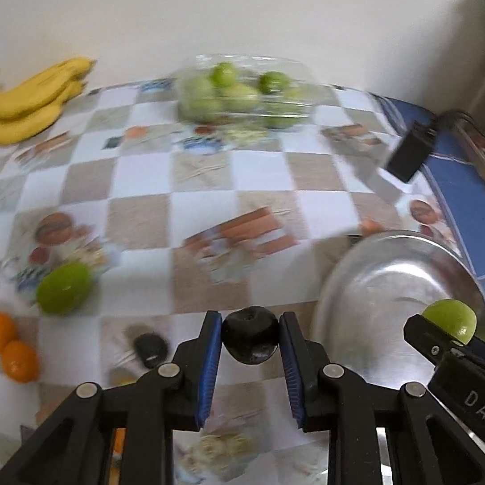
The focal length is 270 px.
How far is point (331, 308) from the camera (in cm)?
21.4
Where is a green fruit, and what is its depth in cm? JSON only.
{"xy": [65, 287], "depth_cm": 18.0}
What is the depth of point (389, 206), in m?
0.298
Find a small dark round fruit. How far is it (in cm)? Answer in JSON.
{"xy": [251, 330], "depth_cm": 11.3}
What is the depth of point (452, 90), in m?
0.412
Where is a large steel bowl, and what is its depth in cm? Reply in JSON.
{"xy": [394, 273], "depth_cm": 25.0}
